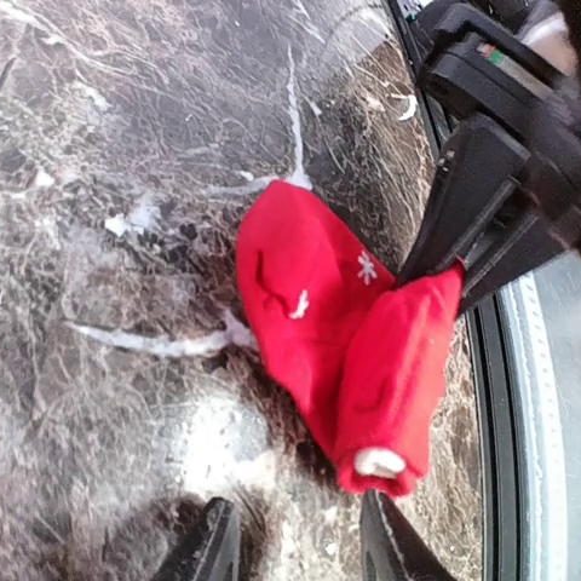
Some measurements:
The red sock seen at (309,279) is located 0.067 m from the end effector's fingertips.
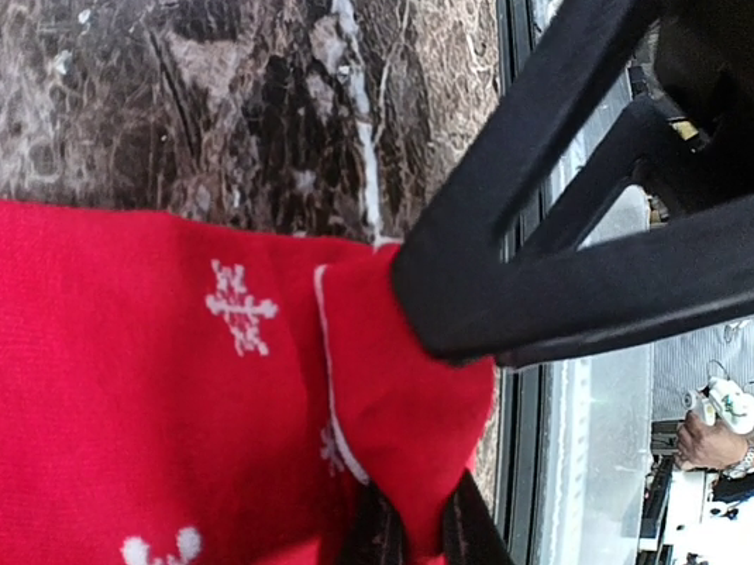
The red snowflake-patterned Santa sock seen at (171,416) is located 0.056 m from the end effector's fingertips.
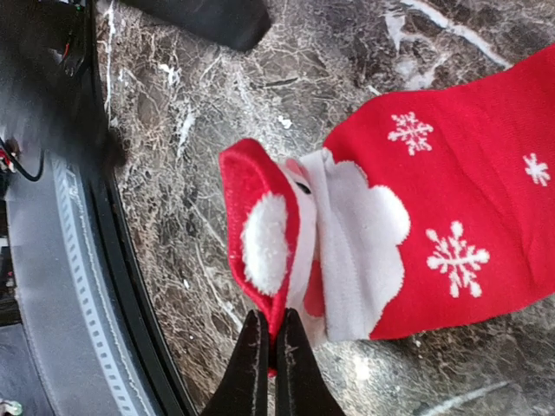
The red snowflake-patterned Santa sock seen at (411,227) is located 0.049 m from the end effector's fingertips.
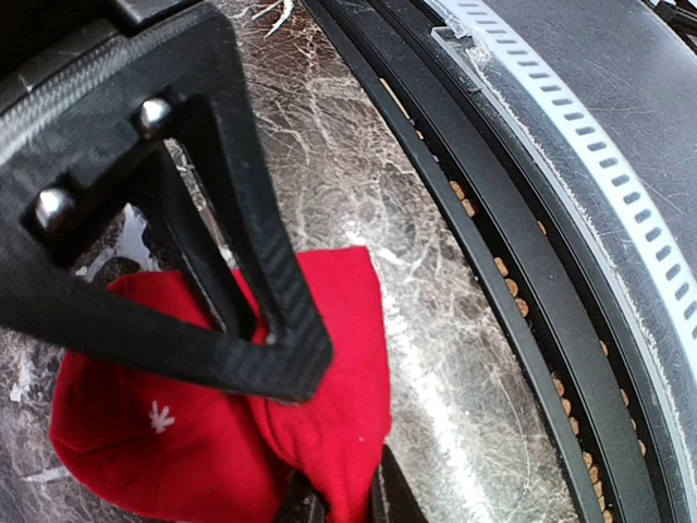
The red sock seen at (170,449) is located 0.051 m from the end effector's fingertips.
